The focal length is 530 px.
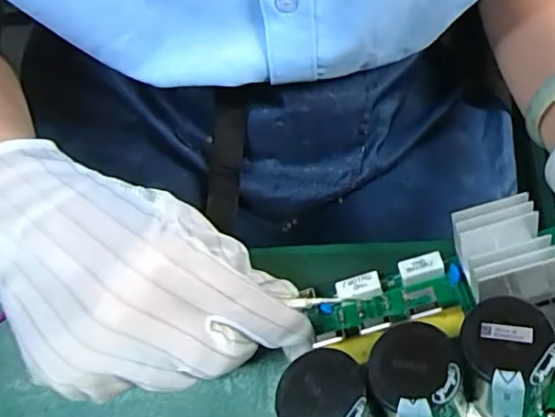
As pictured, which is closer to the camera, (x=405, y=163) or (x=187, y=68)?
(x=187, y=68)

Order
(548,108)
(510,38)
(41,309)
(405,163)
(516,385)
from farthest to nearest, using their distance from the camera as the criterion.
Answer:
1. (405,163)
2. (510,38)
3. (548,108)
4. (41,309)
5. (516,385)

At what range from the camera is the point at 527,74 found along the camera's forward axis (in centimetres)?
33.5

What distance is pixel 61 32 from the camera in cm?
30.0

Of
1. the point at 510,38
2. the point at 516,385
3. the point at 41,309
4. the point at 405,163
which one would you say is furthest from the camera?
the point at 405,163

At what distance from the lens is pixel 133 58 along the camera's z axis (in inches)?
12.55

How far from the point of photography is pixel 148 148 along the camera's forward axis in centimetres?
43.8

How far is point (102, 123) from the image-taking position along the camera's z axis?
1.443 ft

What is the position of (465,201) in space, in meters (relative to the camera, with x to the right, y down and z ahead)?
(0.158, -0.007, 0.424)

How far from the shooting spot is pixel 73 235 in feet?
0.720

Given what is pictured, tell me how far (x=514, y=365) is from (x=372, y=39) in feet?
0.653

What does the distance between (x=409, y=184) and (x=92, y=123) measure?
0.831 feet

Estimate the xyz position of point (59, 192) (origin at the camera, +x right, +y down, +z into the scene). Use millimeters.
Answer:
(-87, -8, 233)

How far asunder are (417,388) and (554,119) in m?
0.204

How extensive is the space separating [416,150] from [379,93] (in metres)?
0.062

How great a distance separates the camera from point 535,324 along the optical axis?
18.8 cm

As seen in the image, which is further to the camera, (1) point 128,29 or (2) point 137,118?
(2) point 137,118

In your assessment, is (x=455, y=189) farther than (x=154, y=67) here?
Yes

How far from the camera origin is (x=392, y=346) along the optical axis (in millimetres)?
203

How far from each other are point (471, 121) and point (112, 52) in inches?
11.86

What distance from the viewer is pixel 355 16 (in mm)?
283

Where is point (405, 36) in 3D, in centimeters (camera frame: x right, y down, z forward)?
(8.1, -10.9, 31.9)

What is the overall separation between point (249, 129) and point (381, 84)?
0.104 meters
